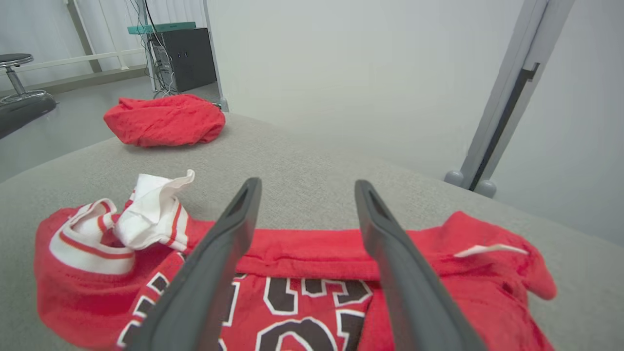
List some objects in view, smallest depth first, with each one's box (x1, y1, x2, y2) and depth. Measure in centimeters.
red sports jersey: [35, 199, 556, 350]; 17.0 cm
folded red cloth: [104, 94, 225, 147]; 39.1 cm
black computer tower: [152, 28, 217, 92]; 184.5 cm

